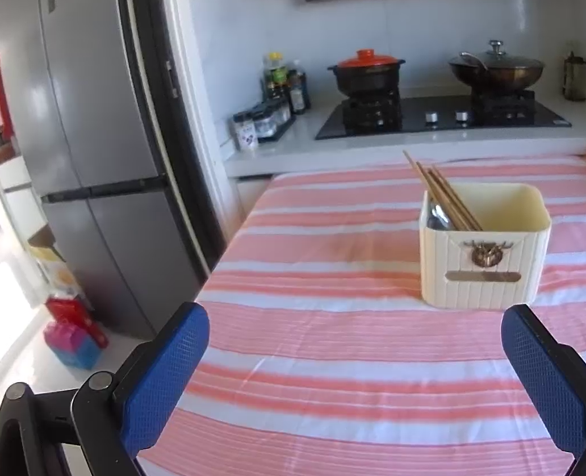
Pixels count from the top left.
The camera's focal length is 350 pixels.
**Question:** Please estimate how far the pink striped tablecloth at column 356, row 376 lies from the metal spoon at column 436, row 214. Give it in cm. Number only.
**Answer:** 23.7

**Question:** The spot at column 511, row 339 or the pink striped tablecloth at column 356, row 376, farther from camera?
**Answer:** pink striped tablecloth at column 356, row 376

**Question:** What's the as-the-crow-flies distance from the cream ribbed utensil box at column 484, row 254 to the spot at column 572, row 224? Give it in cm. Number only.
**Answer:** 29.4

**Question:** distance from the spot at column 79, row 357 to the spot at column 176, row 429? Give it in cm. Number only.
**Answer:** 139.7

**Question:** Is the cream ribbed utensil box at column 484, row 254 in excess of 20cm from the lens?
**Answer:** Yes.

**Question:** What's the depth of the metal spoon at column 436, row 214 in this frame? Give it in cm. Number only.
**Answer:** 44.3

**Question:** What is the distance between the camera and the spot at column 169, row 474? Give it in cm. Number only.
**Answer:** 30.1

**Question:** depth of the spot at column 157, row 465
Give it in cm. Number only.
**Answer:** 31.2

